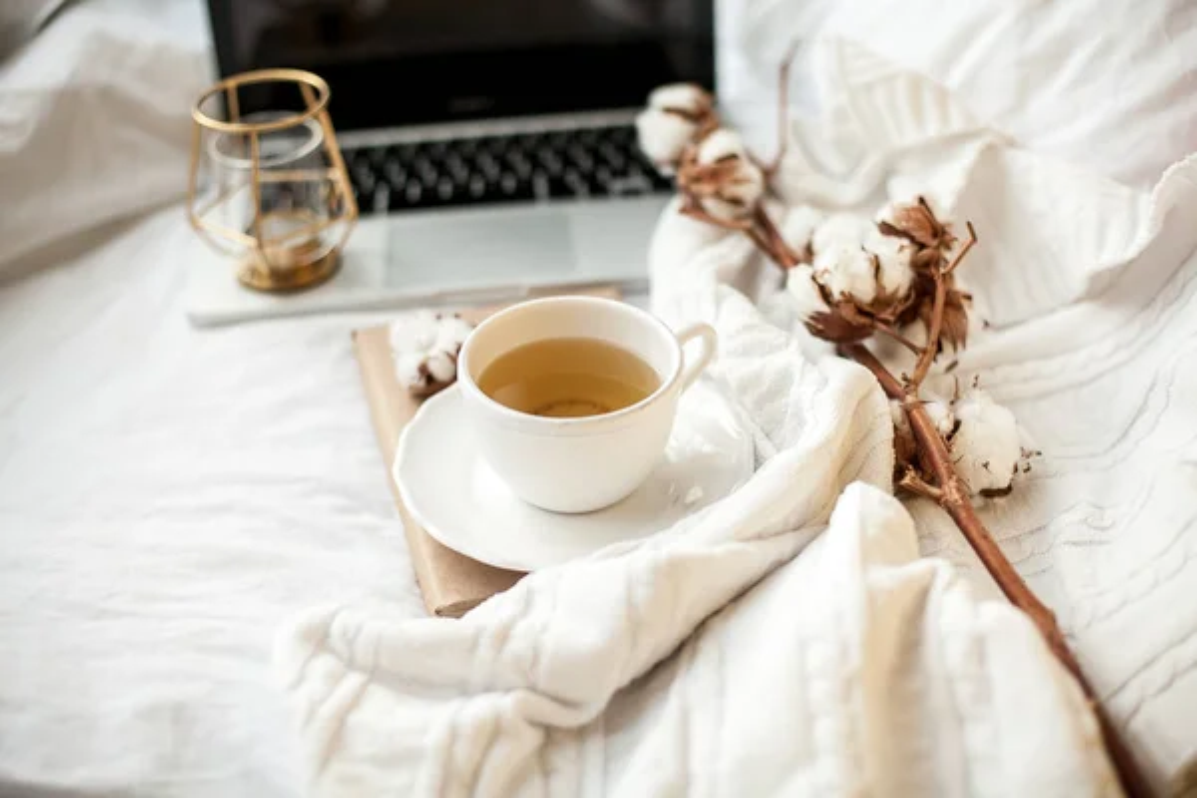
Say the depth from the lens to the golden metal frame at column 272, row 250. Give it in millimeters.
978
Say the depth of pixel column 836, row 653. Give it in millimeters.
659
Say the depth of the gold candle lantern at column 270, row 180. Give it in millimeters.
989
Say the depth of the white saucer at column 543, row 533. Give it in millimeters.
778
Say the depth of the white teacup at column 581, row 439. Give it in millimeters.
750
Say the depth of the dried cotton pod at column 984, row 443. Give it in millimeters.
758
